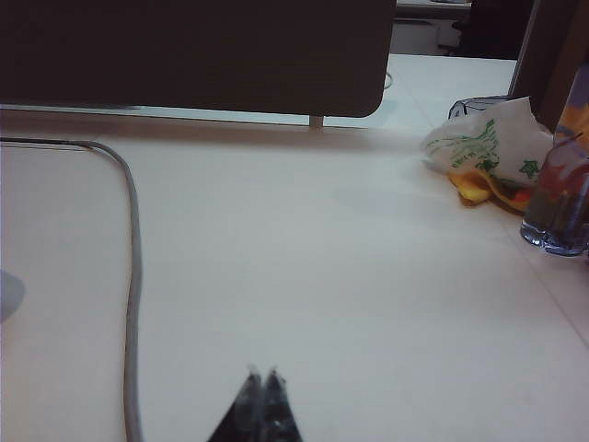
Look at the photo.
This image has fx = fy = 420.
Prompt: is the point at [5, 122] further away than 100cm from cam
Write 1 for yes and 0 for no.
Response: 0

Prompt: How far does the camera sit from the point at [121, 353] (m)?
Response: The camera is 0.288m from the point at [121, 353].

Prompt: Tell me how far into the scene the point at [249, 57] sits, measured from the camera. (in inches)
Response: Approximately 23.6in.

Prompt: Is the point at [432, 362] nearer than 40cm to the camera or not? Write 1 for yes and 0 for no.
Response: 1

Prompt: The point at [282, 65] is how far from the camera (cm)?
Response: Roughly 60.5cm.

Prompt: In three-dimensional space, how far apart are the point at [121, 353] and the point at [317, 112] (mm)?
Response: Best guess: 463mm.

